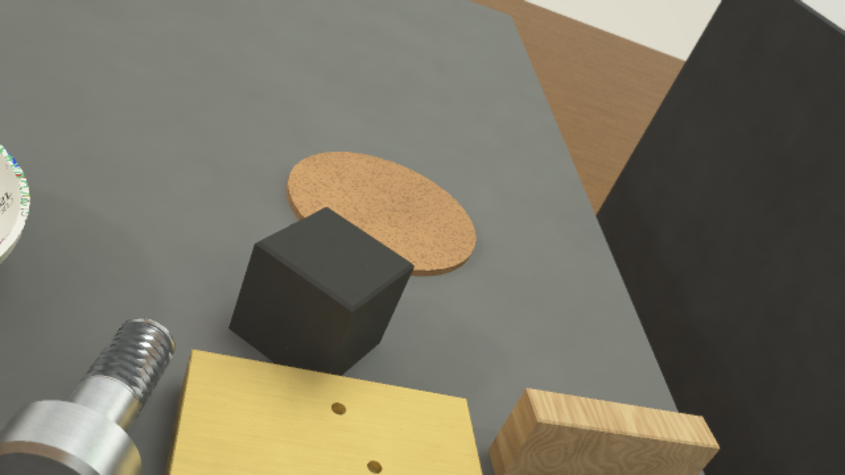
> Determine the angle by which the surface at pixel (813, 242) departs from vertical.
0°
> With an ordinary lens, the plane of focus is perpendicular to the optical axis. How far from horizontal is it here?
59°
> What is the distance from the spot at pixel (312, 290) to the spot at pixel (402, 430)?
0.057 meters
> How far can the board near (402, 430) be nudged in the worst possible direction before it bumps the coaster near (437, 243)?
0.094 meters
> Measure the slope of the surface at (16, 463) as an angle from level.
90°
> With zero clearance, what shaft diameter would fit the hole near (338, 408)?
0.005 meters
